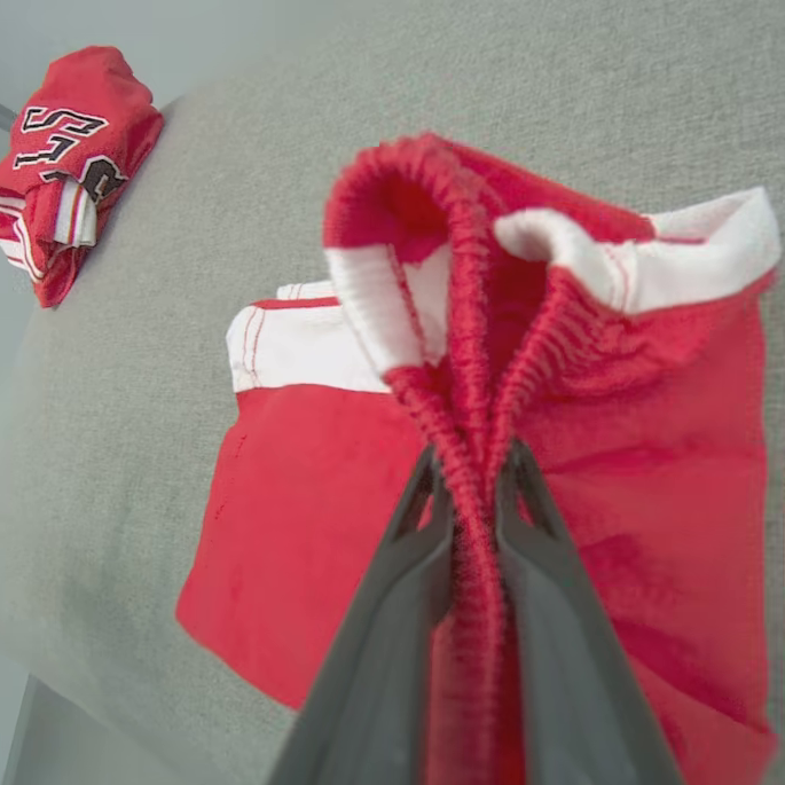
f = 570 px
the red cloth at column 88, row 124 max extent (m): 0.204
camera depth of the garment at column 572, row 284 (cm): 9.3
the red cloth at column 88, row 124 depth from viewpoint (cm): 44.1
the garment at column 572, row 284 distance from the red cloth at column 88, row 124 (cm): 50.9
